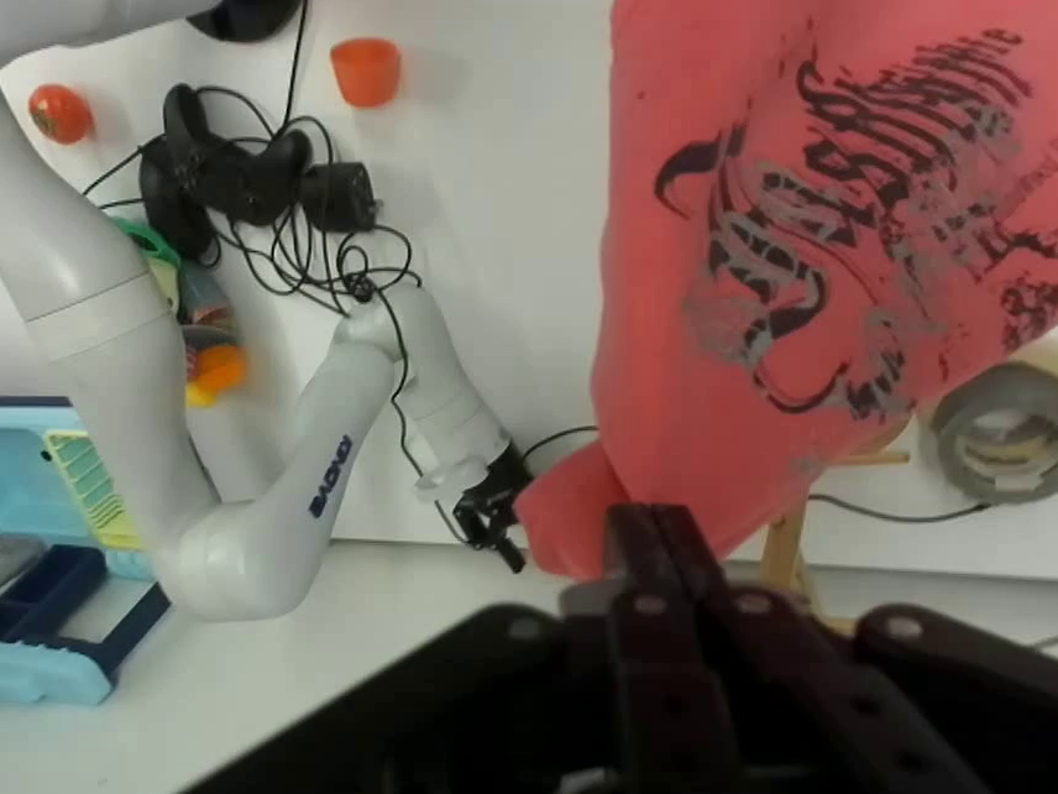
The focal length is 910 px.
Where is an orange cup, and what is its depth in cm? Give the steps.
Pixel: (366, 57)
Endpoints: (335, 72), (399, 72)
Span in pixels = 399 - 335 = 64 px
Physical span ≈ 5.5 cm
Distance from the camera = focal length × physical span / span in pixels = 910 × 5.5 / 64 = 78.2 cm
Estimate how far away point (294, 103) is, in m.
0.860
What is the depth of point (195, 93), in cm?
88.4
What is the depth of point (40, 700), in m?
1.072
